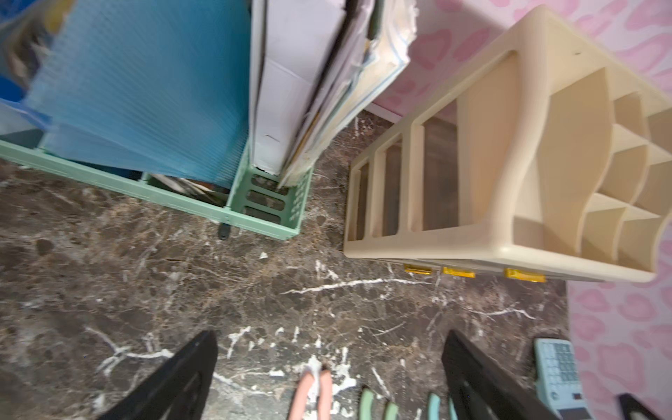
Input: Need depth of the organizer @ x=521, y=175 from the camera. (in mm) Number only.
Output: 150
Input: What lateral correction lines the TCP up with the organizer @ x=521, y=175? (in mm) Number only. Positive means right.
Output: 124
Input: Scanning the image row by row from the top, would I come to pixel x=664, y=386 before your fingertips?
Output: no
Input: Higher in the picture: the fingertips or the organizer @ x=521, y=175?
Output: the organizer @ x=521, y=175
